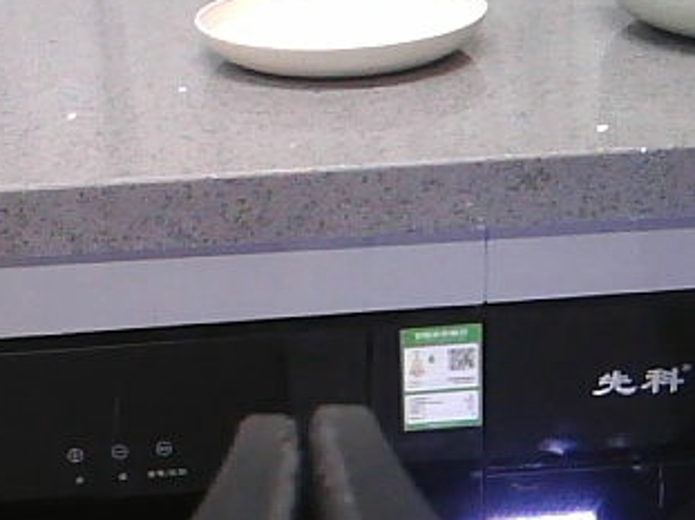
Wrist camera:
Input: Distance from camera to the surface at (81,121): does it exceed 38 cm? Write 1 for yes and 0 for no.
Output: 1
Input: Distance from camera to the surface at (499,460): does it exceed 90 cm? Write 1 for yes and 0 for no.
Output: 0
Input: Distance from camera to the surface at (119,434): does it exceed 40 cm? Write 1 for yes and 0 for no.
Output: 1
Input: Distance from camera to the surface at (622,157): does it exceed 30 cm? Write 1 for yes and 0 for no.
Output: 1
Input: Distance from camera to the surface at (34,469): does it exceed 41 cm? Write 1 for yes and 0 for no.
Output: 1
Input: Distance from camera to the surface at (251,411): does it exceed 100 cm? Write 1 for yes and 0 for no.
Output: 0
